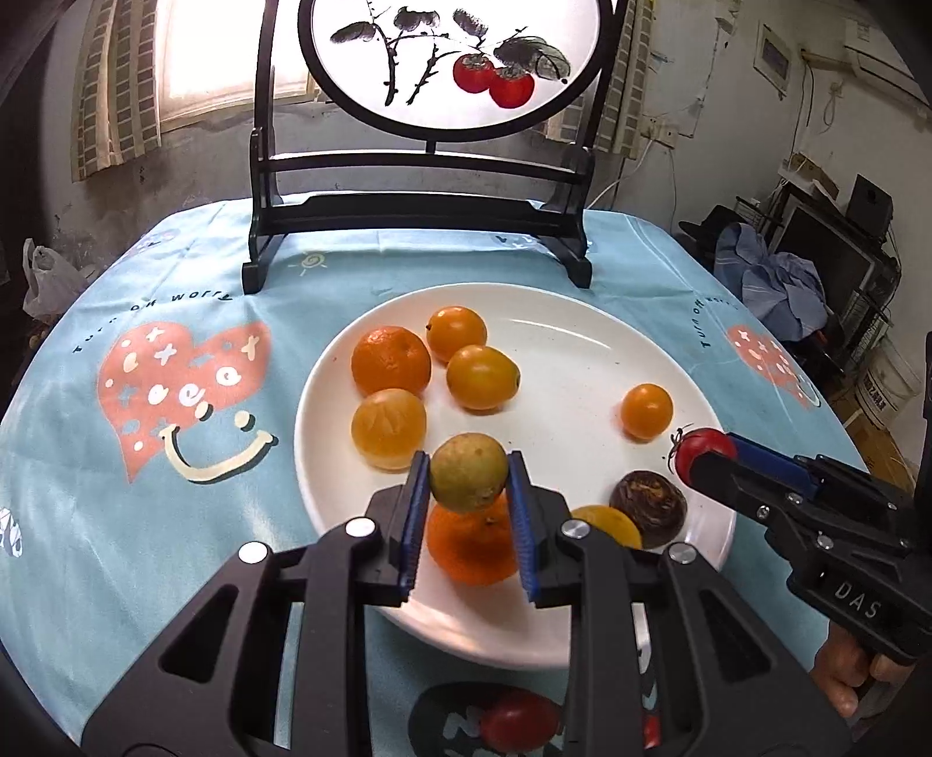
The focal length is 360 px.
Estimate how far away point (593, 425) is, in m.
0.220
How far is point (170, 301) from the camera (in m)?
0.244
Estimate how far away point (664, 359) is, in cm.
24.2
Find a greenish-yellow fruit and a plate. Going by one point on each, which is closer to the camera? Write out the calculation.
Greenish-yellow fruit: pixel (469, 473), depth ≈ 10.7 cm
Plate: pixel (583, 326), depth ≈ 27.3 cm
Comparison: 10.7 < 27.3
Closer: greenish-yellow fruit
